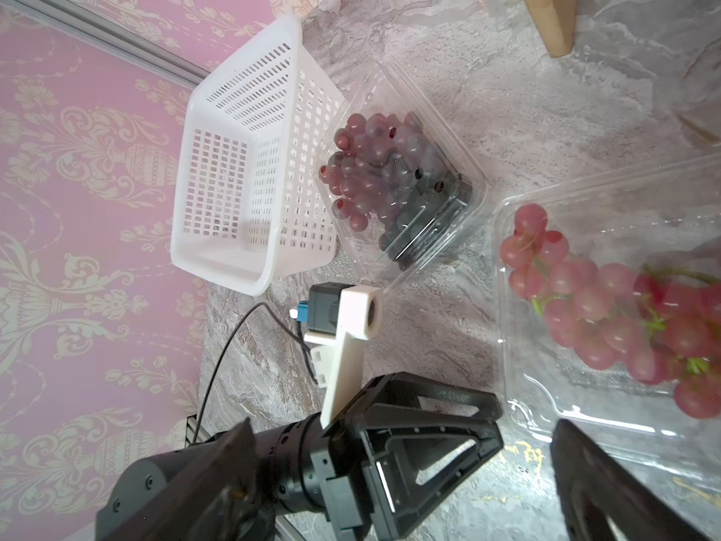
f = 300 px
Distance of the container at [402, 185] from the lens?
about 24.2 cm

Up or down, in the image from the gripper's camera, to point the fingers at the container at [402, 185]?
up

